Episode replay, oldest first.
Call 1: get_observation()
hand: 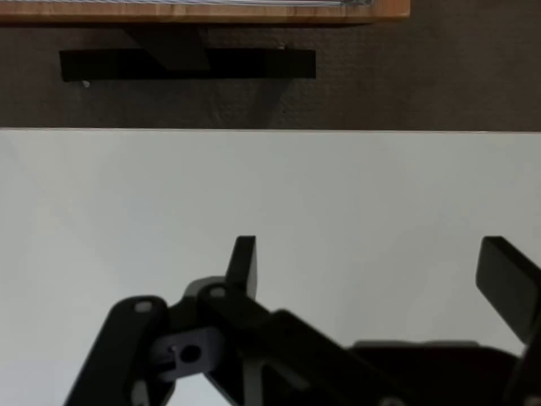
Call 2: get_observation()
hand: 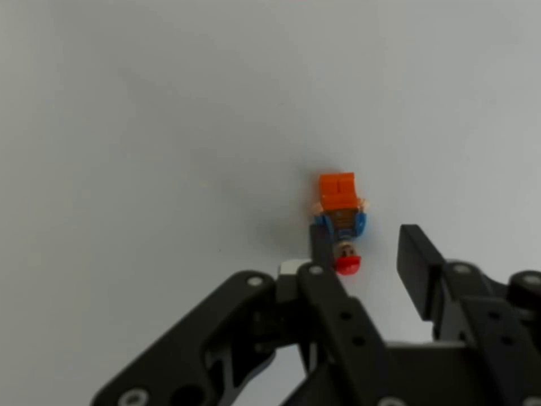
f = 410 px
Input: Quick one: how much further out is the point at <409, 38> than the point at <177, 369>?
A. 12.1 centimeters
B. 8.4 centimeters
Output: A
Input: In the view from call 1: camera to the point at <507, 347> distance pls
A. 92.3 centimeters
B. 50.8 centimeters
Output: B
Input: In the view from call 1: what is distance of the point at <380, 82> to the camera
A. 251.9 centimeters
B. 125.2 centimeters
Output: B
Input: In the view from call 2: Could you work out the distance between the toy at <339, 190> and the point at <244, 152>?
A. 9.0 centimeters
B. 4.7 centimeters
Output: B
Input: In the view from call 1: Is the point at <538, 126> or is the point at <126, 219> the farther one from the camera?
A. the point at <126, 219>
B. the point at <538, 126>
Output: B
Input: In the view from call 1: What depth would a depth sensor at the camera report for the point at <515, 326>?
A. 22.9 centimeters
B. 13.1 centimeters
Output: B
